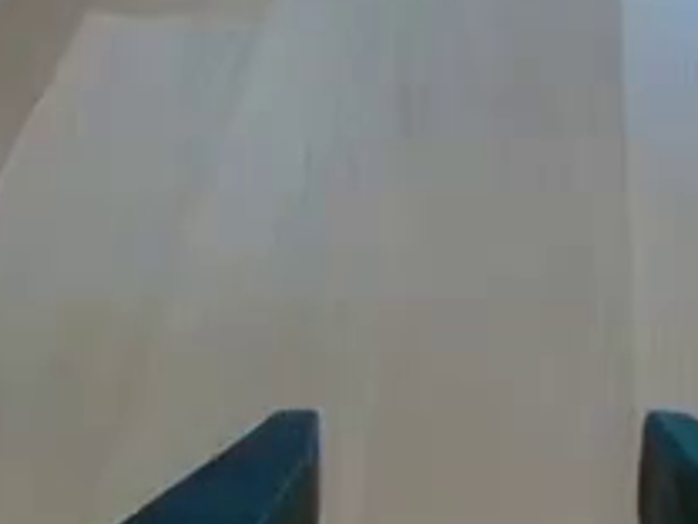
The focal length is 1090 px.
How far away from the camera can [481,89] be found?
0.839 ft

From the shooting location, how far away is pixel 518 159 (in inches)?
9.39

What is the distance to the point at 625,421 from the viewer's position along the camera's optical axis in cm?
19.0

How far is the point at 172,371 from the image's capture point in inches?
7.93

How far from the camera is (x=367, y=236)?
0.224m

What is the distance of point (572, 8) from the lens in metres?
0.276

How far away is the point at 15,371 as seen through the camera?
203 mm

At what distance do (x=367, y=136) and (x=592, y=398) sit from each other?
0.274 feet

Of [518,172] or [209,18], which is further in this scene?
[209,18]

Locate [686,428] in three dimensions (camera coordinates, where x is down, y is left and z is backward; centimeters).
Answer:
(1.6, -3.2, -10.1)

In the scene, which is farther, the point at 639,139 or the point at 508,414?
the point at 639,139

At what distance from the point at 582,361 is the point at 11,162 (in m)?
0.132

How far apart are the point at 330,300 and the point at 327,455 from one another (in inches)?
1.40

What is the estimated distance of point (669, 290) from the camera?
0.211 meters

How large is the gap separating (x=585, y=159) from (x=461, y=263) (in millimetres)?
42

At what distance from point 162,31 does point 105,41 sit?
1.4 cm

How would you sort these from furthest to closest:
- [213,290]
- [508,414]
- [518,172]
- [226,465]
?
[518,172], [213,290], [508,414], [226,465]

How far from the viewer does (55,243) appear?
225 mm

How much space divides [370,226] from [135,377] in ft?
0.188

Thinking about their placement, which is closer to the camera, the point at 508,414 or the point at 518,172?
the point at 508,414

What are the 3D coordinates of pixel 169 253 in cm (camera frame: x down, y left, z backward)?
(-0.2, 3.6, -22.3)

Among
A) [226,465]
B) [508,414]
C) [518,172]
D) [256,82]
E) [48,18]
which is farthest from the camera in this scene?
[48,18]

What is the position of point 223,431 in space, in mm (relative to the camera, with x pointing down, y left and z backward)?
(30, 22, -192)
